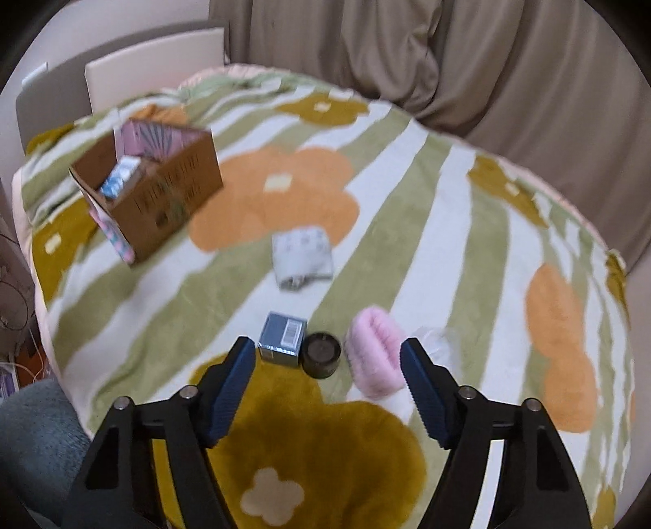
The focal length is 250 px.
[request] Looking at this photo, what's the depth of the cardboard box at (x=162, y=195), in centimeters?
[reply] 24.2 centimeters.
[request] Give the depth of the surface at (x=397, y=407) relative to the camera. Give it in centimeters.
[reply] 20.9 centimeters.
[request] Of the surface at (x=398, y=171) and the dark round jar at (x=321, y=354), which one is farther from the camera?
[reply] The surface at (x=398, y=171).
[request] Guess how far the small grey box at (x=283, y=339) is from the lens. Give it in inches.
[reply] 8.2 inches.
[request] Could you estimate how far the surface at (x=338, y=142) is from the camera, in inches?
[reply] 18.4 inches.
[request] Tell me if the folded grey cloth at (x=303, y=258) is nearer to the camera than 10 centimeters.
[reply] No.
